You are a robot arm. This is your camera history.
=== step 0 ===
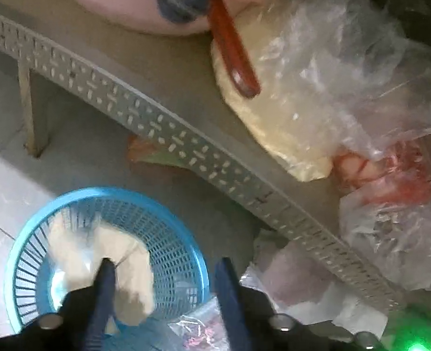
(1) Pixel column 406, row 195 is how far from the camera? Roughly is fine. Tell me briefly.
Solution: It's about 24cm away.
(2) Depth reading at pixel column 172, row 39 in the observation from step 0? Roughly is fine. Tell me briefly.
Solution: Pixel column 172, row 39 in the observation from step 0 sits about 28cm away.
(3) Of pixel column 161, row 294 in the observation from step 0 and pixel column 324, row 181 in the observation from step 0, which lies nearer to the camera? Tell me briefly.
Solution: I'd say pixel column 324, row 181 in the observation from step 0.
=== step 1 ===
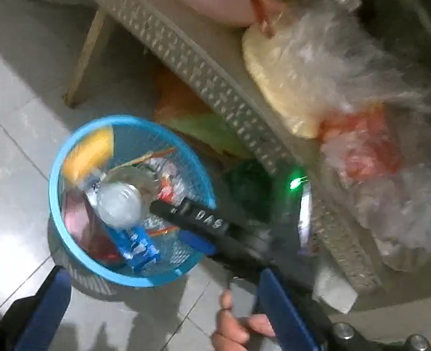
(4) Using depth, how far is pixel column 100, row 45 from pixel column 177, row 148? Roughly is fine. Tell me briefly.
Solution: approx 24cm
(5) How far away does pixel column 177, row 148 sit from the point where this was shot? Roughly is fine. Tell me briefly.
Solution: The camera is 47cm from pixel column 177, row 148.
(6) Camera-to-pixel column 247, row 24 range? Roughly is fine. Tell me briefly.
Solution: Approximately 42cm.
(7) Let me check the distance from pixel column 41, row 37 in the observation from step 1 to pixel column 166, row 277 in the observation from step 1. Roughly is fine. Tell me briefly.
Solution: Somewhere around 70cm.
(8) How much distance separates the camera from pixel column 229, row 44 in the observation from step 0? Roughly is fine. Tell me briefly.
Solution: Depth: 15cm.
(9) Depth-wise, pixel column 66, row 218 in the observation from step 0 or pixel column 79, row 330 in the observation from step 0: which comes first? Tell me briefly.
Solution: That's pixel column 79, row 330 in the observation from step 0.
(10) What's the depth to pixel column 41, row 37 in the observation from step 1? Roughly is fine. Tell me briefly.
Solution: About 62cm from the camera.
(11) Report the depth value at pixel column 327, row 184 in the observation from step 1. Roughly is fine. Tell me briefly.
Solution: 39cm.
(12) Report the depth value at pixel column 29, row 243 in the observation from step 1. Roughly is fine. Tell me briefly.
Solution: Pixel column 29, row 243 in the observation from step 1 sits about 45cm away.
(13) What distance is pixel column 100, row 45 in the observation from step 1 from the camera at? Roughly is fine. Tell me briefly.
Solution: Estimated at 47cm.
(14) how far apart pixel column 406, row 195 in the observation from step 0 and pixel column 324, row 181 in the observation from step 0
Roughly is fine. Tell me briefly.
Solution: Just about 9cm.
